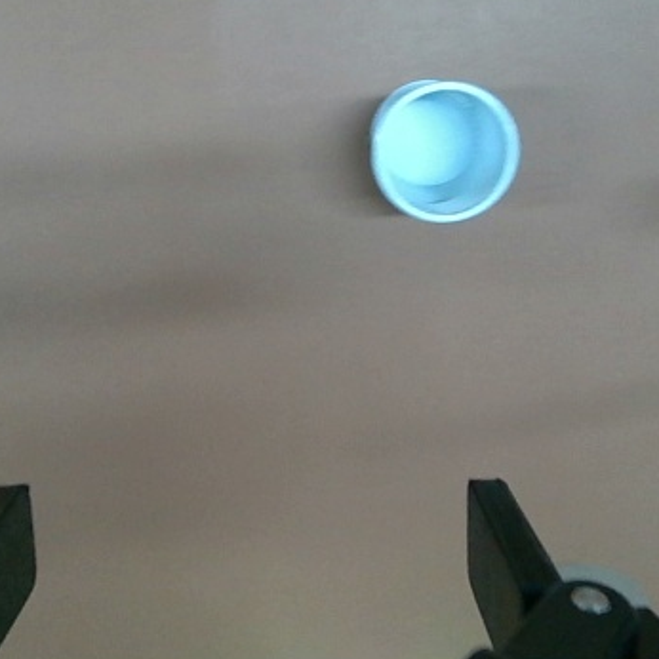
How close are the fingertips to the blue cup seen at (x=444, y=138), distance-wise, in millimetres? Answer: 424
